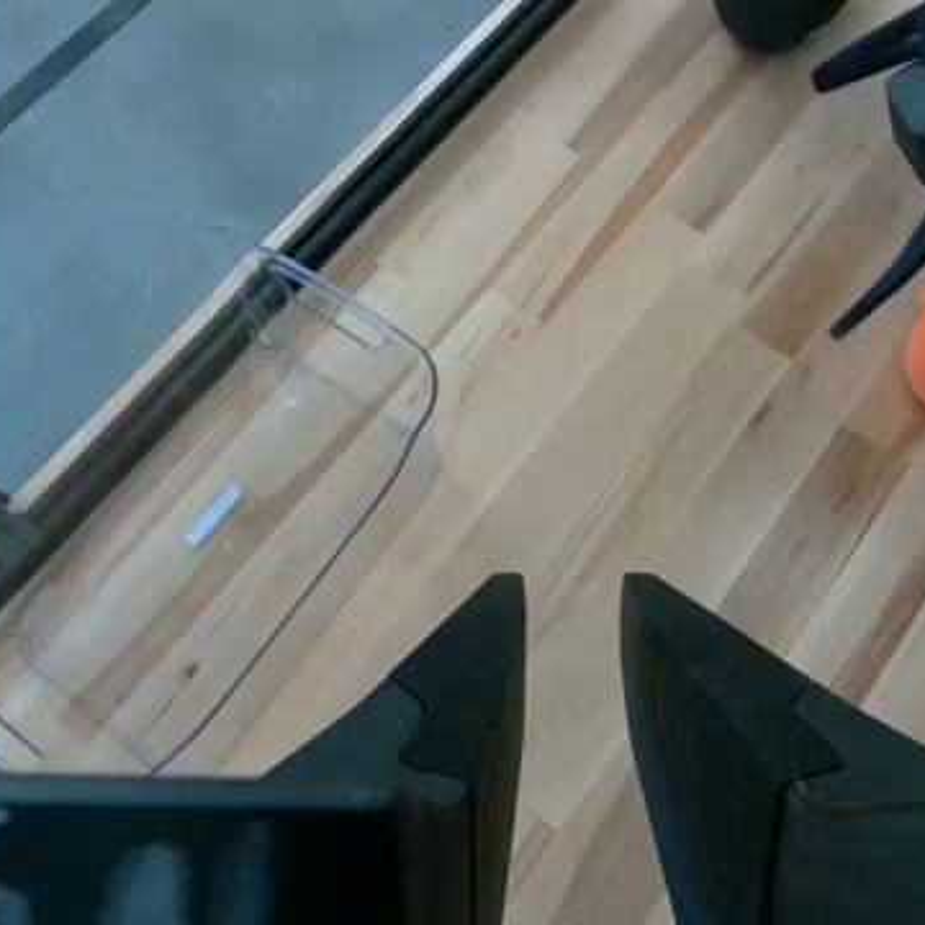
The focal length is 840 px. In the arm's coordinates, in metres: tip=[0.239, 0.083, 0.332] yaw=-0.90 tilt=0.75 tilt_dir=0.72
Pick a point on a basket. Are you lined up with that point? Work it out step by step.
Basket: pixel (168, 566)
Where the gripper would land if lowered vertically: (559, 766)
Error right in the picture ≈ -0.219 m
Error up in the picture ≈ 0.107 m
Picture right, in the arm's axes = (cos(yaw), sin(yaw)) = (cos(-0.90), sin(-0.90)) = (0.622, -0.783)
Picture up, in the arm's axes = (-sin(yaw), cos(yaw)) = (0.783, 0.622)
Move = error right * picture right + error up * picture up = -0.219 * (0.622, -0.783) + 0.107 * (0.783, 0.622) = (-0.052, 0.238) m
Goal = tip + move = (0.239, 0.083) + (-0.052, 0.238) = (0.187, 0.321) m
Distance to move = sqrt((-0.052)^2 + 0.238^2) = 0.244 m
Lined up (within 0.02 m)? 0.244 >= 0.02, so no
